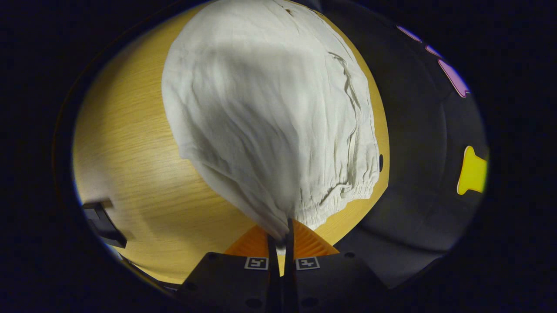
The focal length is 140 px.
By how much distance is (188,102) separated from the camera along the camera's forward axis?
0.278ft

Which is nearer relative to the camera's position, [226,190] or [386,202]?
[226,190]

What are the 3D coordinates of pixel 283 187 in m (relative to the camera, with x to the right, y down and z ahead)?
(0.004, 0.030, 0.132)

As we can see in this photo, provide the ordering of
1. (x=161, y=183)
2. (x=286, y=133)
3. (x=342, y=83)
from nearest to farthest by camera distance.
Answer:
1. (x=161, y=183)
2. (x=286, y=133)
3. (x=342, y=83)

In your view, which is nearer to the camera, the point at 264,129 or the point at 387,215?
the point at 264,129

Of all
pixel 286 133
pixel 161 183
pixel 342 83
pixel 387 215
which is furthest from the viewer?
pixel 387 215

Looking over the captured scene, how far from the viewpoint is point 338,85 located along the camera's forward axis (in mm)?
175

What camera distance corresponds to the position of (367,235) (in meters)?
0.35

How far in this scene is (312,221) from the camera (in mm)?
158

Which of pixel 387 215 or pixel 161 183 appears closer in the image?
pixel 161 183

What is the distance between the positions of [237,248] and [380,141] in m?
0.40

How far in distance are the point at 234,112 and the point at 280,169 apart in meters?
0.07

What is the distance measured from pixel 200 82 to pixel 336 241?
34.6 centimetres

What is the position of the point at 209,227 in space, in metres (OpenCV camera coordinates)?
(-0.065, 0.071, 0.103)

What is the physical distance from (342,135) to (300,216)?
0.13 m

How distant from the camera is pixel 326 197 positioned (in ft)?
0.54

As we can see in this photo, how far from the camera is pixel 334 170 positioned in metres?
0.17

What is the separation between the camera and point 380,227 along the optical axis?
0.36m

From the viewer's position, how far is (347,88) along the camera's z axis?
187mm

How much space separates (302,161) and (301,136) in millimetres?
30

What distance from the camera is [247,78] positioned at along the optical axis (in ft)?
0.34

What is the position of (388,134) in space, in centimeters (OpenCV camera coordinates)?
(38.1, -10.2, 36.7)

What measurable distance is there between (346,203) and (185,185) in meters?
0.22
